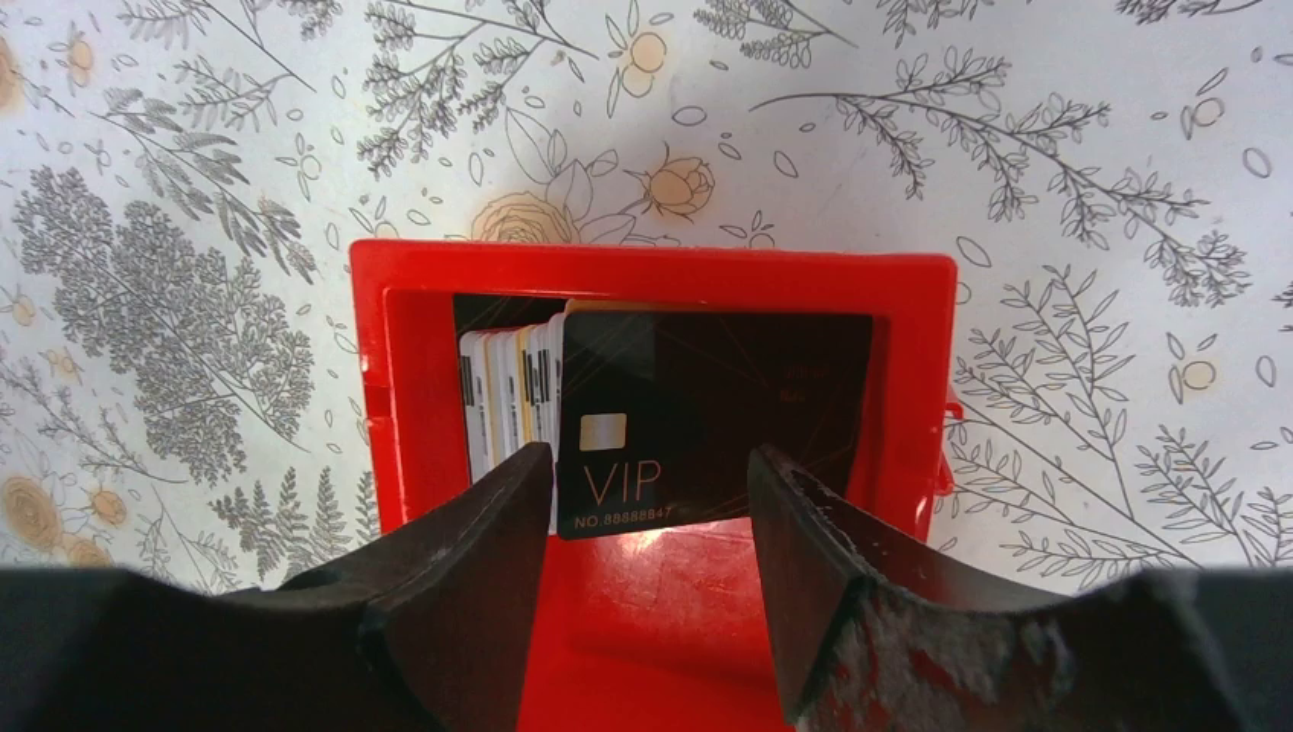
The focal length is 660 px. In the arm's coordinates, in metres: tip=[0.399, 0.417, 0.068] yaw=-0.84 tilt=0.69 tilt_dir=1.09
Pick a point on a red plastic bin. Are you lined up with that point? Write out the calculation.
Red plastic bin: pixel (648, 647)
Where the gripper would land, going straight down: (652, 451)
Offset right in the picture ~ -0.020 m
Offset up in the picture ~ -0.097 m
Picture right, in the arm's axes = (cos(yaw), sin(yaw)) = (cos(-0.84), sin(-0.84)) = (0.667, -0.745)
Picture up, in the arm's axes = (-sin(yaw), cos(yaw)) = (0.745, 0.667)
Move = offset right * picture right + offset up * picture up = -0.020 * (0.667, -0.745) + (-0.097) * (0.745, 0.667) = (-0.086, -0.050) m
Goal = tip + move = (0.399, 0.417) + (-0.086, -0.050) = (0.313, 0.367) m
Length of the move = sqrt((-0.086)**2 + (-0.050)**2) = 0.099 m
Lined up (within 0.02 m)? 0.099 >= 0.02, so no
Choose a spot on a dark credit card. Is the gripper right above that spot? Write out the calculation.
Dark credit card: pixel (688, 385)
Where the gripper would land, going straight down: (652, 451)
Offset right in the picture ~ 0.008 m
Offset up in the picture ~ 0.015 m
Picture right, in the arm's axes = (cos(yaw), sin(yaw)) = (cos(-0.84), sin(-0.84)) = (0.667, -0.745)
Picture up, in the arm's axes = (-sin(yaw), cos(yaw)) = (0.745, 0.667)
Move = offset right * picture right + offset up * picture up = 0.008 * (0.667, -0.745) + 0.015 * (0.745, 0.667) = (0.017, 0.004) m
Goal = tip + move = (0.399, 0.417) + (0.017, 0.004) = (0.416, 0.421) m
Length of the move = sqrt(0.017**2 + 0.004**2) = 0.017 m
Lined up (within 0.02 m)? 0.017 < 0.02, so yes
